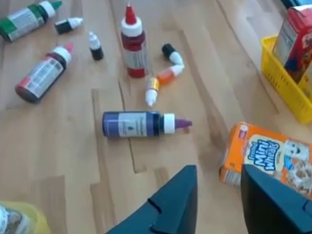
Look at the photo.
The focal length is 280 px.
Left/right offset of the orange box @ x=277, y=161 with respect to the end effector in m? Answer: right: 0.087 metres
remaining fingertip advance to the orange box @ x=277, y=161 in m? Answer: 0.216 metres
